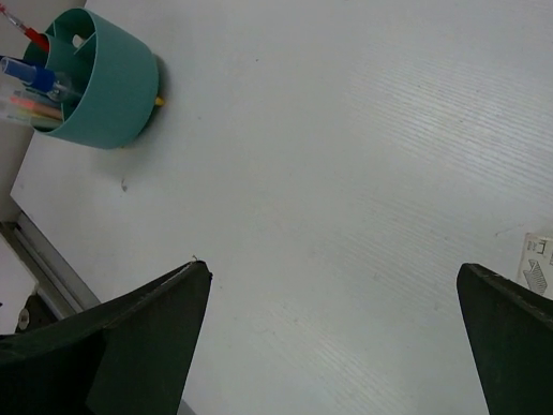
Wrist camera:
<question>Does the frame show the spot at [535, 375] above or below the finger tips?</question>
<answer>In the frame, the spot at [535, 375] is below the finger tips.</answer>
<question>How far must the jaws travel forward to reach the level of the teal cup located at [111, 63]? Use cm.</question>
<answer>The teal cup located at [111, 63] is 32.8 centimeters ahead.</answer>
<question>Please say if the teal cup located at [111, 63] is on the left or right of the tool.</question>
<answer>I'm going with left.</answer>
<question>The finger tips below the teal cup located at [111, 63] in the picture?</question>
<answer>Yes.</answer>
